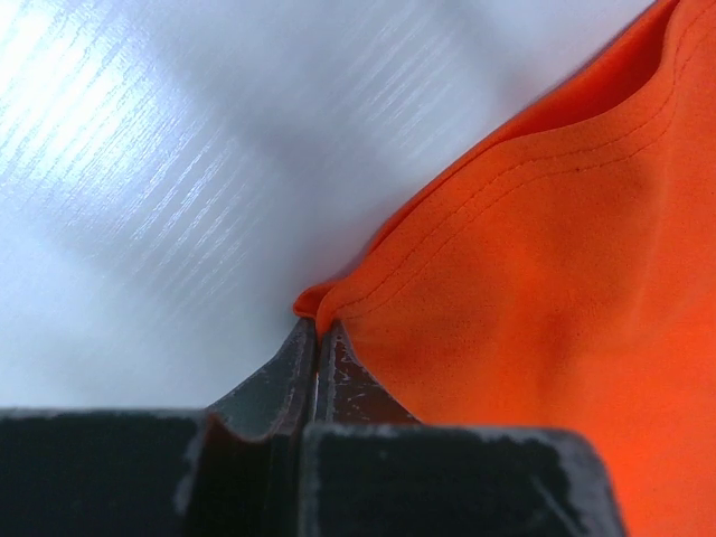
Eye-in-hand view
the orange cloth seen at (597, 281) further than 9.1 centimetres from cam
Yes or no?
yes
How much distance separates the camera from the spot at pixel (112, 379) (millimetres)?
approx. 145 millimetres
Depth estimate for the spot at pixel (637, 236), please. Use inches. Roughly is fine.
approx. 6 inches
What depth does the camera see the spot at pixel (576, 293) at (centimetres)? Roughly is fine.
approx. 16 centimetres
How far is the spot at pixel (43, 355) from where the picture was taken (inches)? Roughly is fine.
approx. 5 inches
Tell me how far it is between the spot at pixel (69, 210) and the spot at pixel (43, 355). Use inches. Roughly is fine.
approx. 2 inches
